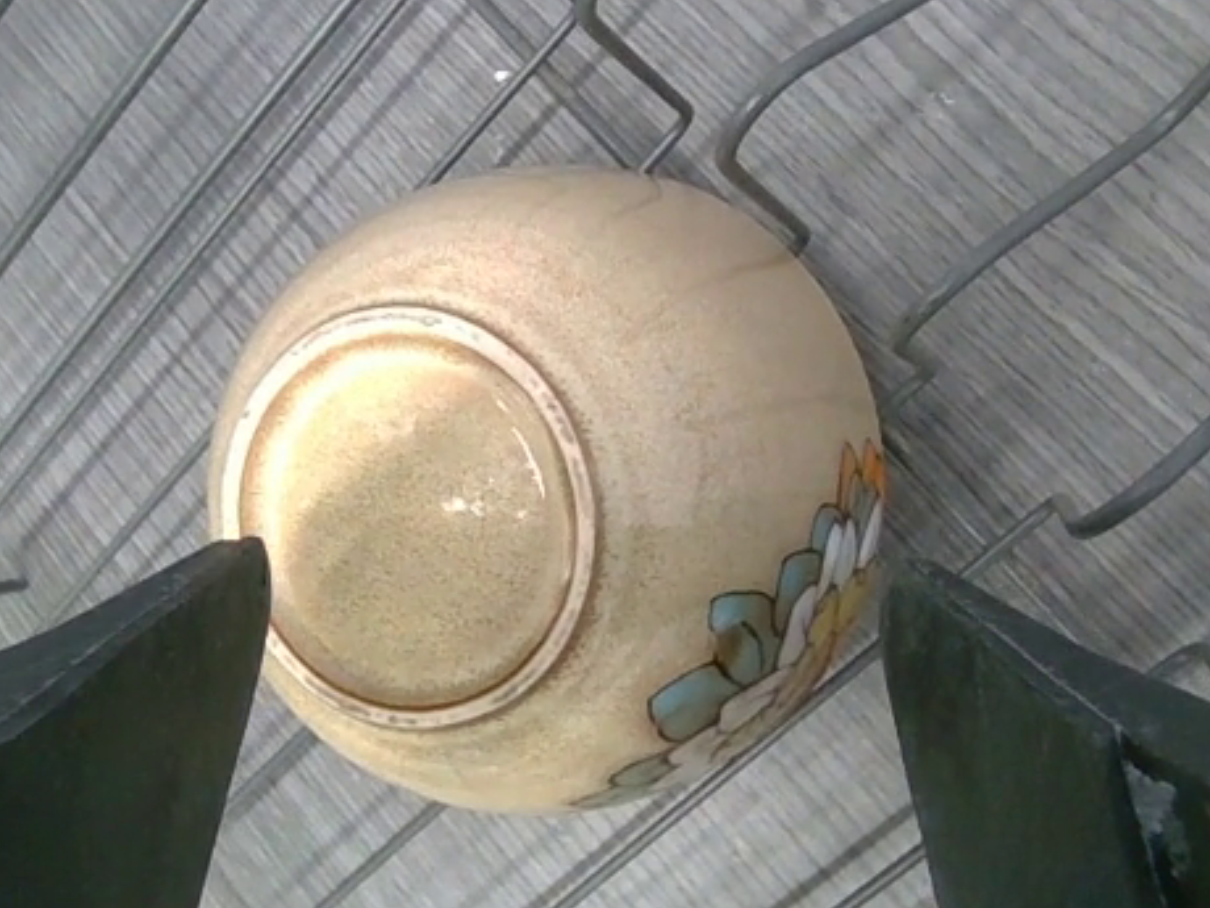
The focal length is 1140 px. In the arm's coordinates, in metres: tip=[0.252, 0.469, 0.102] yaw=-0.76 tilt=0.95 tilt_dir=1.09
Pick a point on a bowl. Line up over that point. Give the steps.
Bowl: at (545, 459)
Spot straight below the gripper: (564, 577)
Offset right in the image ≈ 0.002 m
Offset up in the image ≈ 0.015 m
Image right, in the arm's axes = (cos(yaw), sin(yaw)) = (cos(-0.76), sin(-0.76)) = (0.725, -0.689)
Image up, in the arm's axes = (-sin(yaw), cos(yaw)) = (0.689, 0.725)
Move = offset right × image right + offset up × image up = 0.002 × (0.725, -0.689) + 0.015 × (0.689, 0.725) = (0.012, 0.009) m
New position = tip + move = (0.252, 0.469) + (0.012, 0.009) = (0.264, 0.478) m
Length of the move = √(0.012² + 0.009²) = 0.015 m
Already lined up (within 0.02 m)? 0.015 < 0.02, so yes
